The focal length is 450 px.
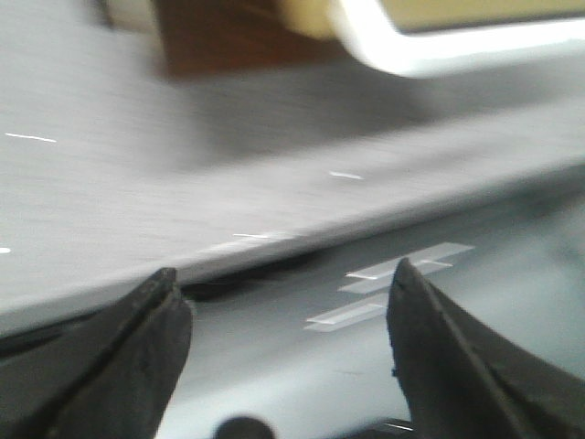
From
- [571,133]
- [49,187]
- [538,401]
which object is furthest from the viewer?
[571,133]

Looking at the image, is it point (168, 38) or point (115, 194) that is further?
point (115, 194)

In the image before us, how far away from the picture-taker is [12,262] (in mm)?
248

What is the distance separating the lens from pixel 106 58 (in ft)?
1.05

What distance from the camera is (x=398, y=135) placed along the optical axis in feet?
1.10

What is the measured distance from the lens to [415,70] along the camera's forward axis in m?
0.17

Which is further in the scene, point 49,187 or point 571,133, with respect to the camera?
point 571,133

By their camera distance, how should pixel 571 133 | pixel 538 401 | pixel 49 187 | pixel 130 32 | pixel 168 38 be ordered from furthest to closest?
pixel 571 133 → pixel 130 32 → pixel 49 187 → pixel 168 38 → pixel 538 401

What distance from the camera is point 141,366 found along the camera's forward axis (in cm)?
8.7

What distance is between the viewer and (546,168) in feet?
1.13

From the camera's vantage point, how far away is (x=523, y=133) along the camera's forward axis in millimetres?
356

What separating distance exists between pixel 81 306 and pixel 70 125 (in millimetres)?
117

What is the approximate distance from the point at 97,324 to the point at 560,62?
0.45 m

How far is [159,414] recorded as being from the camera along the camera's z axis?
98 mm

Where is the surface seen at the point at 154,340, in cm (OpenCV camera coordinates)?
(-2.9, 2.9, 9.3)

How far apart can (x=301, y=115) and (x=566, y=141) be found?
0.21 meters

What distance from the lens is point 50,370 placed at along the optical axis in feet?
0.23

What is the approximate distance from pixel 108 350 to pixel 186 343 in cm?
3.8

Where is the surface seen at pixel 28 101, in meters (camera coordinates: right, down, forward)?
(-0.171, -0.063, 0.293)

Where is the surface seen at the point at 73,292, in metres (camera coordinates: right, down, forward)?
(-0.120, 0.051, 0.247)

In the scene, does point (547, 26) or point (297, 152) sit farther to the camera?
point (297, 152)

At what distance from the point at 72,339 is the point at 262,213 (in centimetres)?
21.1

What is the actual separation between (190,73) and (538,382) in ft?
0.52
